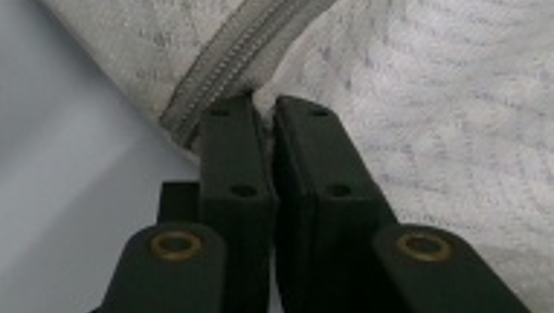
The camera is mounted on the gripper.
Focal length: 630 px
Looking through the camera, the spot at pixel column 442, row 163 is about 4 inches away.
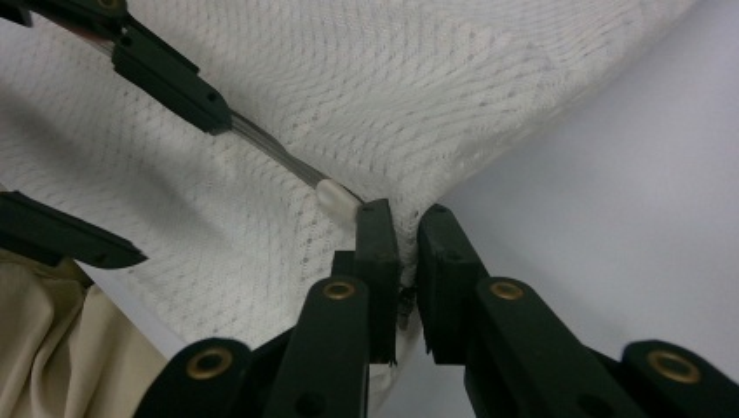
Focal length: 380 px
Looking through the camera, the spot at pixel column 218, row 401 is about 2 inches away.
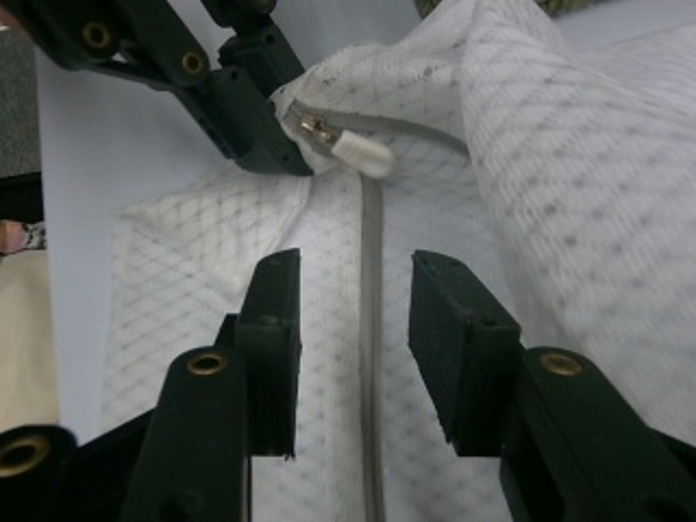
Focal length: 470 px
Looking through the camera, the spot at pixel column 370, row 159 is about 5 inches away.
